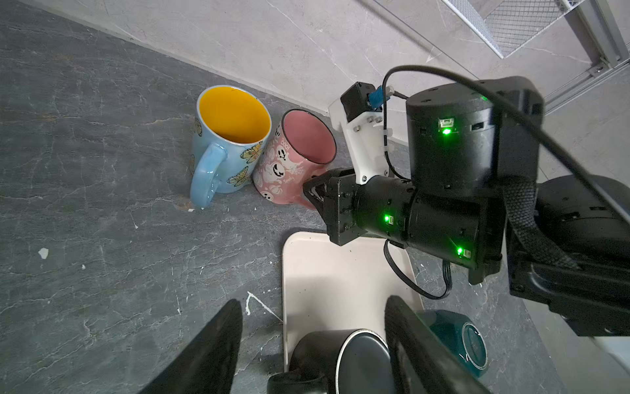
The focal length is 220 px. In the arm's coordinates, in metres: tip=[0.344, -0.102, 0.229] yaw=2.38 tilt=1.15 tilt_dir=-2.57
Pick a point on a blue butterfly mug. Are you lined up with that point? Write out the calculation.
Blue butterfly mug: pixel (228, 146)
Going straight down, the gripper lands at: (222, 341)
Gap right in the picture ≈ -0.050 m, after correcting for the viewing angle (in raw pixels, the point is right of the landing spot)
Gap up in the picture ≈ 0.158 m
Picture right, in the arm's axes = (cos(yaw), sin(yaw)) = (cos(2.38), sin(2.38)) = (-0.724, 0.690)
Picture up, in the arm's axes = (-sin(yaw), cos(yaw)) = (-0.690, -0.724)
Move = gap right × picture right + gap up × picture up = -0.050 × (-0.724, 0.690) + 0.158 × (-0.690, -0.724) = (-0.073, -0.149) m
Goal = tip + move = (0.344, -0.102) + (-0.073, -0.149) = (0.271, -0.251) m
Length of the move = √((-0.073)² + (-0.149)²) = 0.166 m
Lined up (within 0.02 m)? 0.166 ≥ 0.02, so no
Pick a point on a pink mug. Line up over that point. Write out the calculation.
Pink mug: pixel (296, 160)
Going straight down, the gripper lands at: (222, 341)
Gap right in the picture ≈ 0.029 m
Gap up in the picture ≈ 0.173 m
Picture right, in the arm's axes = (cos(yaw), sin(yaw)) = (cos(2.38), sin(2.38)) = (-0.724, 0.690)
Picture up, in the arm's axes = (-sin(yaw), cos(yaw)) = (-0.690, -0.724)
Move = gap right × picture right + gap up × picture up = 0.029 × (-0.724, 0.690) + 0.173 × (-0.690, -0.724) = (-0.140, -0.105) m
Goal = tip + move = (0.344, -0.102) + (-0.140, -0.105) = (0.204, -0.207) m
Length of the move = √((-0.140)² + (-0.105)²) = 0.175 m
Already lined up (within 0.02 m)? 0.175 ≥ 0.02, so no
